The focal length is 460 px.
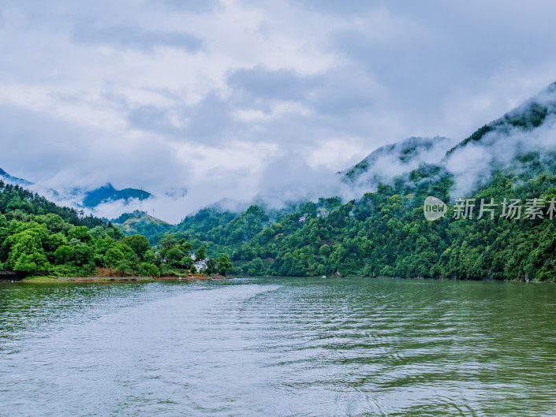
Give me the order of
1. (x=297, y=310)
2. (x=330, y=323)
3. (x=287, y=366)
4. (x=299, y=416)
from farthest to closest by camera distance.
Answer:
(x=297, y=310), (x=330, y=323), (x=287, y=366), (x=299, y=416)

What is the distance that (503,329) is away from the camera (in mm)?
30886

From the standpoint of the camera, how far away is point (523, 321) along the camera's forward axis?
3491 cm

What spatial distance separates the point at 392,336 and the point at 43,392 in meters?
19.7

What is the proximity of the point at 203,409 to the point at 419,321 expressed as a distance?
2499 cm

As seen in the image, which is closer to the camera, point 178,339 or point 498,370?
point 498,370

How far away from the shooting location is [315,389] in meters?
17.2

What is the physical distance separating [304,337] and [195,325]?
11187 millimetres

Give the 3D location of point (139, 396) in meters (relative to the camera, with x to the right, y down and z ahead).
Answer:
(-4.98, 6.81, 16.62)

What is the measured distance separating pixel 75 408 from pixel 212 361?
788 cm

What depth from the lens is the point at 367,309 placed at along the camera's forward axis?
4702 centimetres

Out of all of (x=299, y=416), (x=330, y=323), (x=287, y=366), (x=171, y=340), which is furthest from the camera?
(x=330, y=323)

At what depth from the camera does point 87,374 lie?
20106mm

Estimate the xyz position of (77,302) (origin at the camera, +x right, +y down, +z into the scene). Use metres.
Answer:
(-24.30, 11.43, 55.99)

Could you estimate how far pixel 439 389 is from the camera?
16788 millimetres

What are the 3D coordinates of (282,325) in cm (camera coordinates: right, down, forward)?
(36, 892, 3474)

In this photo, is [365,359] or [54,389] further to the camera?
[365,359]

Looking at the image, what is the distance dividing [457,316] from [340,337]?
15.4m

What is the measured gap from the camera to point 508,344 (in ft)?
82.2

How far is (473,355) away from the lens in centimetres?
2239

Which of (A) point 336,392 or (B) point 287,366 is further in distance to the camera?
(B) point 287,366

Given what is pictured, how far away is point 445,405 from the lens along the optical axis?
1496 cm

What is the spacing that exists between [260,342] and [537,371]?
14517 millimetres
